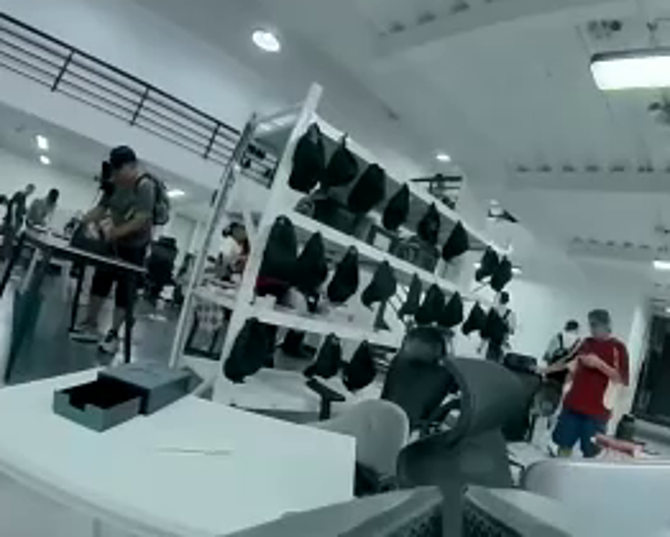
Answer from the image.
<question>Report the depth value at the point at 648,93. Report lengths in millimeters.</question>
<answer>About 1760 mm.</answer>
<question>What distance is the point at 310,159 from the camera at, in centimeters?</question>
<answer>It's roughly 160.3 cm from the lens.</answer>
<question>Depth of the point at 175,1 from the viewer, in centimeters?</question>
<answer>About 561.3 cm from the camera.</answer>
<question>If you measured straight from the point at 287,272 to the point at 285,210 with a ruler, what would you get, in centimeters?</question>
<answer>25.2 cm</answer>
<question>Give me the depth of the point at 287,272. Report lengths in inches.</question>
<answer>I'd say 62.7 in.</answer>
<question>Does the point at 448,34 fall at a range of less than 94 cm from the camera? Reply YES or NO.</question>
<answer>NO.</answer>
